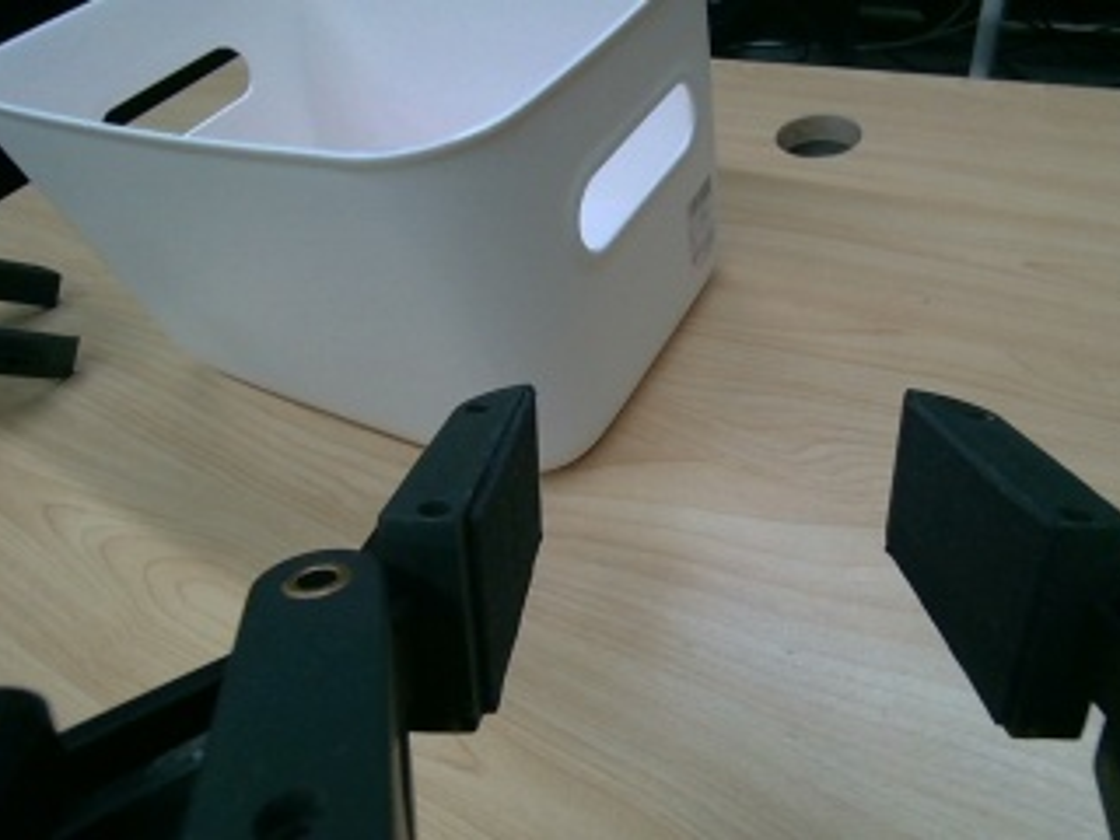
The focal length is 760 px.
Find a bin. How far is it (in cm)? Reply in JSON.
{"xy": [386, 225], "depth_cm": 21.0}
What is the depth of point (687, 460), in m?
0.30
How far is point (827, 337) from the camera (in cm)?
33.7
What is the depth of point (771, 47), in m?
1.97
